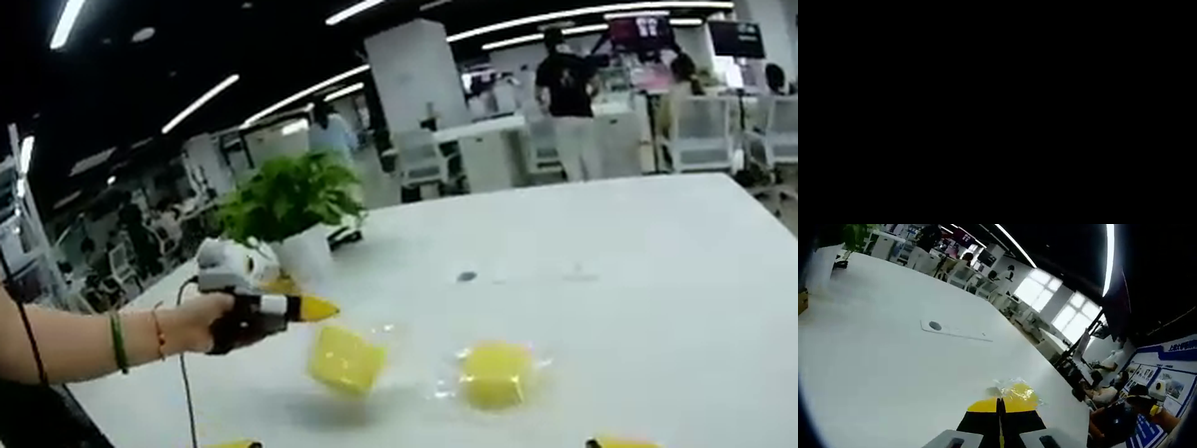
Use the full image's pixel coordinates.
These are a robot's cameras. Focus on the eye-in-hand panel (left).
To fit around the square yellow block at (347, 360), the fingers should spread 0.092 m.
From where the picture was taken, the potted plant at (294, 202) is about 0.868 m away.
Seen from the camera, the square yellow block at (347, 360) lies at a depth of 0.465 m.
